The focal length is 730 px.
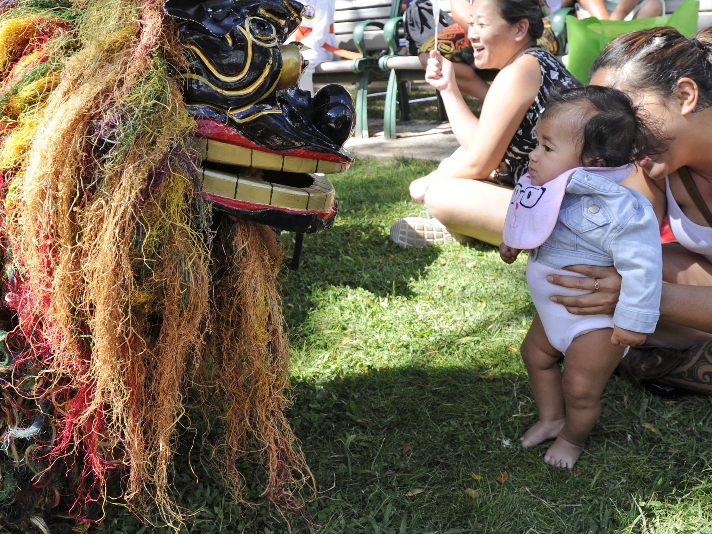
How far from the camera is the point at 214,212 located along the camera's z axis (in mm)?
1590

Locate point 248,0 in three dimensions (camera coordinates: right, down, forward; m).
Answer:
(-0.24, -0.59, 1.55)

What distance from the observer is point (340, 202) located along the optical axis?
492cm

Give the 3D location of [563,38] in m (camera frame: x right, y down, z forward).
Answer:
(1.63, -1.81, 5.88)

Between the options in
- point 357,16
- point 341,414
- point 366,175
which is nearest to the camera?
point 341,414

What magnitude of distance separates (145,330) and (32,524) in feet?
2.14

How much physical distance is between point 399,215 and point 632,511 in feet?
8.94

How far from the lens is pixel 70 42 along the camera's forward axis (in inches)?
55.3

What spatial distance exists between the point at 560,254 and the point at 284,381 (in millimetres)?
938

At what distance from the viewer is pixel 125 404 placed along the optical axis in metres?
1.55

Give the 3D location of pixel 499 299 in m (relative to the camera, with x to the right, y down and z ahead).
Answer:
(0.64, 0.14, 3.44)

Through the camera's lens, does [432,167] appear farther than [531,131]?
Yes

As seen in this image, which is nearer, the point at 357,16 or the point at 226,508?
the point at 226,508

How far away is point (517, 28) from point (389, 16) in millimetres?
5241

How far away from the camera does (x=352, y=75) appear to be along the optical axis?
745 centimetres

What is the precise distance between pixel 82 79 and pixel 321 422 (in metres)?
1.50

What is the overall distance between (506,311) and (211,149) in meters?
2.11

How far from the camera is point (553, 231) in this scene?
7.29ft

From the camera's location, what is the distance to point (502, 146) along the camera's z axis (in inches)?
130

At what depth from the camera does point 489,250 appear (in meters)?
4.05

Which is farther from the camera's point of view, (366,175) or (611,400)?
(366,175)

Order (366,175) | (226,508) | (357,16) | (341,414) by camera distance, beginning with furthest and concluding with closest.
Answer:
(357,16) → (366,175) → (341,414) → (226,508)

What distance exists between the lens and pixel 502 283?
11.8 ft
